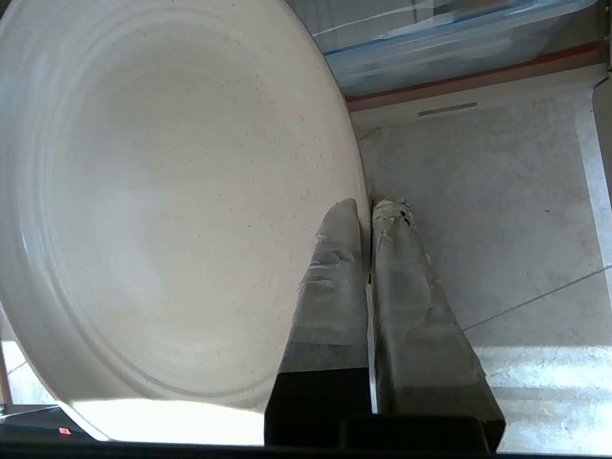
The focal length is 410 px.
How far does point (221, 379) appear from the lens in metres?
0.185

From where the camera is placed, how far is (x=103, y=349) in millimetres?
202

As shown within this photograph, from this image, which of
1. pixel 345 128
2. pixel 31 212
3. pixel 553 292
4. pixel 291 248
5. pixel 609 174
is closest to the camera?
pixel 345 128

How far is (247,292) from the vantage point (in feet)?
0.580

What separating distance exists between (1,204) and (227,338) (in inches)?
4.84

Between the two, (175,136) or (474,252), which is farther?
(474,252)

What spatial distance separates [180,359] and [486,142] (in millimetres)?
530

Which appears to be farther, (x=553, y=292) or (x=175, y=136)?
(x=553, y=292)

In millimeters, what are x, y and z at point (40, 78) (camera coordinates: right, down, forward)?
(-114, -65, 183)

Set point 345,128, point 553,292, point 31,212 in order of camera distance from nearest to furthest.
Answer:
point 345,128 → point 31,212 → point 553,292

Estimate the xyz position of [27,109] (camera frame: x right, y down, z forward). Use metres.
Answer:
(-0.122, -0.053, 0.188)

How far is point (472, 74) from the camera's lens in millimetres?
476

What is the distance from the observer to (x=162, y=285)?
0.643 feet

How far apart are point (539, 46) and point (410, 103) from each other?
152 millimetres

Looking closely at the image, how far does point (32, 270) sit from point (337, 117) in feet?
0.548

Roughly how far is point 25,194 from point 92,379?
9.2 centimetres

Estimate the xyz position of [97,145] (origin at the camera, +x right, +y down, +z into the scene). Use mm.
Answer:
(-94, -38, 193)

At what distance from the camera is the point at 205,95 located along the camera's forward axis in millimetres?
165

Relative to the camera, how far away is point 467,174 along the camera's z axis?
1.938 feet

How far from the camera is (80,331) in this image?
0.203 m

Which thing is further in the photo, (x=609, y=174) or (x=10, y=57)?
(x=609, y=174)

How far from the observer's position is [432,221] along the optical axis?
61.8cm

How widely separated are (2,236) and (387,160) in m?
0.522
